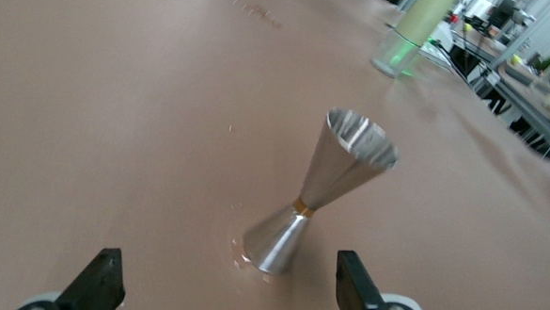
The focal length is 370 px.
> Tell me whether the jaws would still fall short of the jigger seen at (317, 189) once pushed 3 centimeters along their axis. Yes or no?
Yes.
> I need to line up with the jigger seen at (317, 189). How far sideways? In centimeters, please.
Looks like 5 centimeters right.
